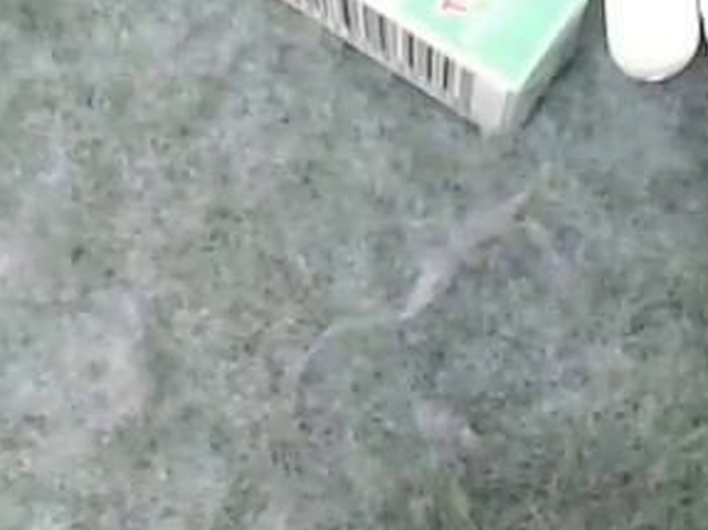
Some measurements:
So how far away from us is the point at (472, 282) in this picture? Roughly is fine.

It's roughly 14 cm from the lens.

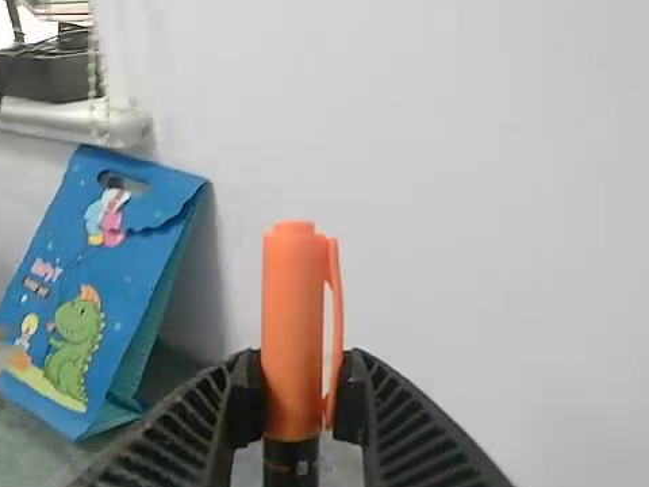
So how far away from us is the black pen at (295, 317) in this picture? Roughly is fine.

It's roughly 12 cm from the lens.

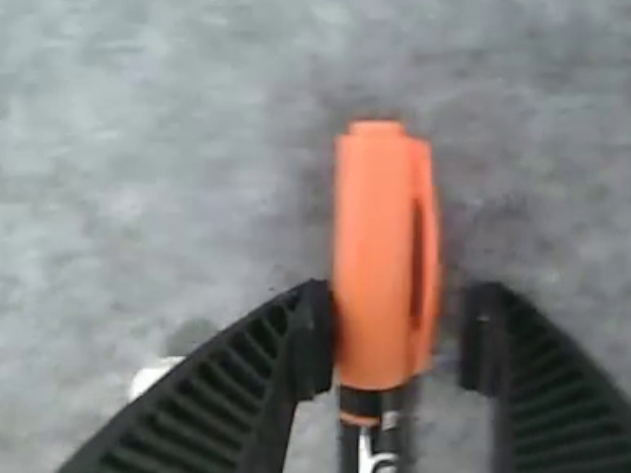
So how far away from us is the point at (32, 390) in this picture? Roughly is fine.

It's roughly 14 cm from the lens.

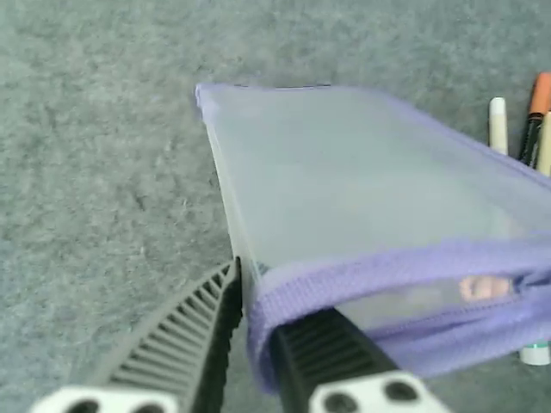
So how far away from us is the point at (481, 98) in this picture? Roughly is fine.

It's roughly 33 cm from the lens.

